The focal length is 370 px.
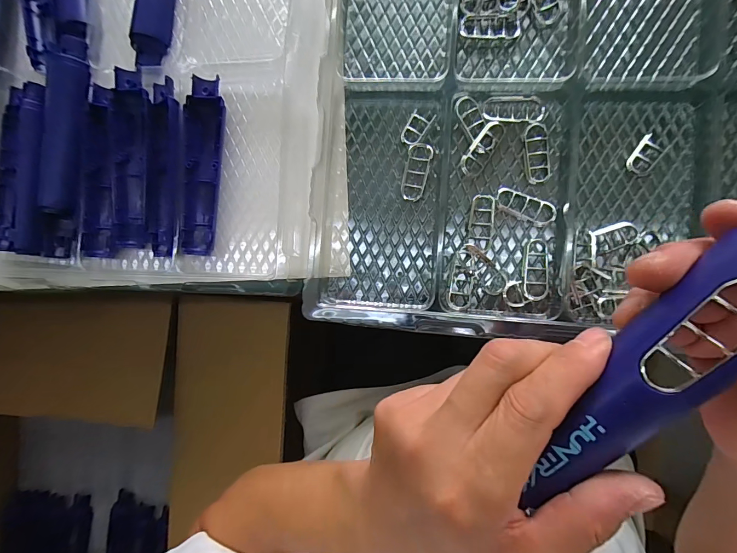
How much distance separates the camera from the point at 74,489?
0.625 m

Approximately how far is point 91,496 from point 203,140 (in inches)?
25.84

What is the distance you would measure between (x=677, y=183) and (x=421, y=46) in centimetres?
25.5

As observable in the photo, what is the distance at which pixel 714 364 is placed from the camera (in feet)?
0.427

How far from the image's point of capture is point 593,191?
0.319 m

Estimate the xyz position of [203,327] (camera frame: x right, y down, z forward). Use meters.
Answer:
(-0.245, 0.075, 0.544)

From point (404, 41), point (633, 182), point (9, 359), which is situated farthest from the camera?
point (9, 359)

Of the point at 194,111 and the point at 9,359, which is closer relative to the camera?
the point at 194,111

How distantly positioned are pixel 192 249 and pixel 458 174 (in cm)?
26.4

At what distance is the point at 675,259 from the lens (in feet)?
0.468

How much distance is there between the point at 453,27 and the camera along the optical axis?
32.2cm

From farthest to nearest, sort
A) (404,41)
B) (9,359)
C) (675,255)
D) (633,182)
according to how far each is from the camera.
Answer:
(9,359) → (404,41) → (633,182) → (675,255)

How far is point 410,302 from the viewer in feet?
1.104

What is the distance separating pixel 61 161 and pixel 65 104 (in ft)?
0.186

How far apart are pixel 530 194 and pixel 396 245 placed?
12.8 centimetres

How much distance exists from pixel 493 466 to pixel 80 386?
1144 mm

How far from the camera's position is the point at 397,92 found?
34.3 centimetres

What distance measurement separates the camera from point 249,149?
368 millimetres

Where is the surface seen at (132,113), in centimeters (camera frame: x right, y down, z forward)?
(-23.1, -16.0, 35.9)

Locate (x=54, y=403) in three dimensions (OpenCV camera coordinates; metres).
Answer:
(-0.772, 0.313, 0.900)

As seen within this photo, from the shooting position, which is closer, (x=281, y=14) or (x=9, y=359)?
(x=281, y=14)

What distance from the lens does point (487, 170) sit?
335mm

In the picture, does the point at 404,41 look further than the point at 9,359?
No
